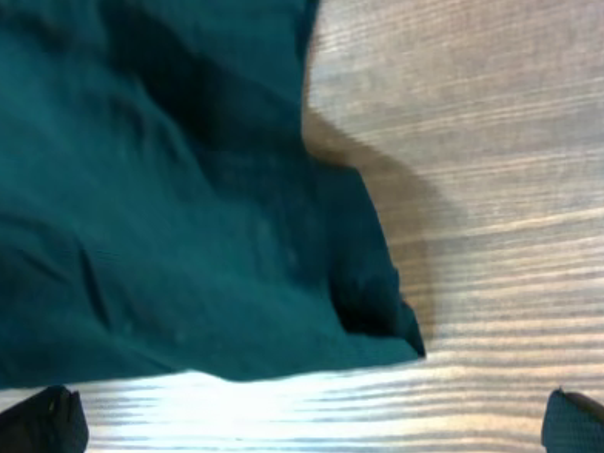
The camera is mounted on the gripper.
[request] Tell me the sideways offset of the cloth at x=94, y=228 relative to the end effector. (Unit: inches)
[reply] left 4.7
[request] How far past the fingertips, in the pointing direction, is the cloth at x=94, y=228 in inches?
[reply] 6.7
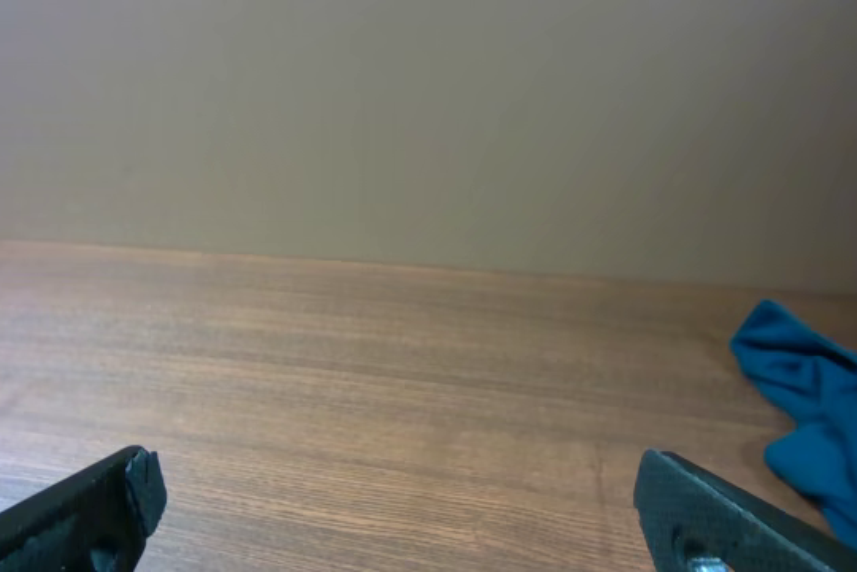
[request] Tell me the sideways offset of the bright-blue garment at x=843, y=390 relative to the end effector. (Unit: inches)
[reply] right 12.5
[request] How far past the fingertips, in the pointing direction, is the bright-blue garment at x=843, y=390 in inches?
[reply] 9.1
